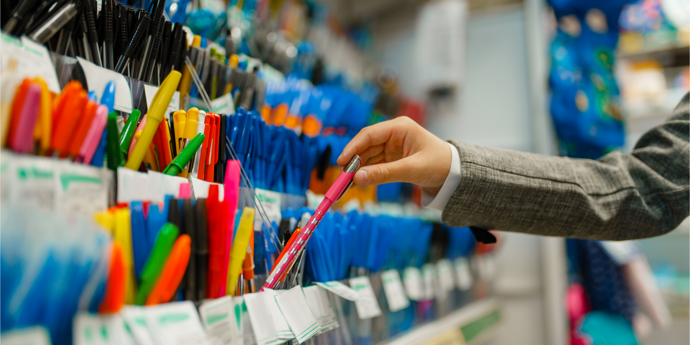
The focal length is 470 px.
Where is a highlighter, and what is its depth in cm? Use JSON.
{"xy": [154, 119], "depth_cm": 47.3}
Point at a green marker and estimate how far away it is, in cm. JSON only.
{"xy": [157, 261], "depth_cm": 38.5}
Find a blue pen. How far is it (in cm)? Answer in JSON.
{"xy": [139, 237], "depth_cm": 39.5}
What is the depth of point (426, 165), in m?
0.609
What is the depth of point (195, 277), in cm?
42.6
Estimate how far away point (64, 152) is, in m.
0.397
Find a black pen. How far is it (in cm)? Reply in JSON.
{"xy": [201, 248], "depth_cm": 42.6}
